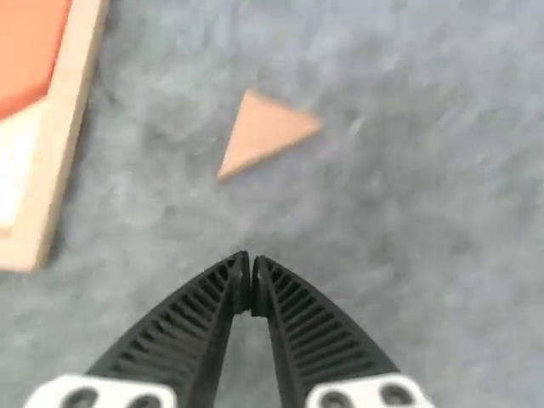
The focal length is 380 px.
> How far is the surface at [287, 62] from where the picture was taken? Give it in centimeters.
approximately 15.8 cm
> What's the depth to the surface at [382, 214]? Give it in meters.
approximately 0.159 m
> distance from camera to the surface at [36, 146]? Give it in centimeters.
approximately 12.7 cm
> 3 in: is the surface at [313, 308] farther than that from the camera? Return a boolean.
true
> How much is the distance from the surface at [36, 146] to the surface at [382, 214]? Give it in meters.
approximately 0.128 m
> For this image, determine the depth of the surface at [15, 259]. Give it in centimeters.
approximately 12.0 cm
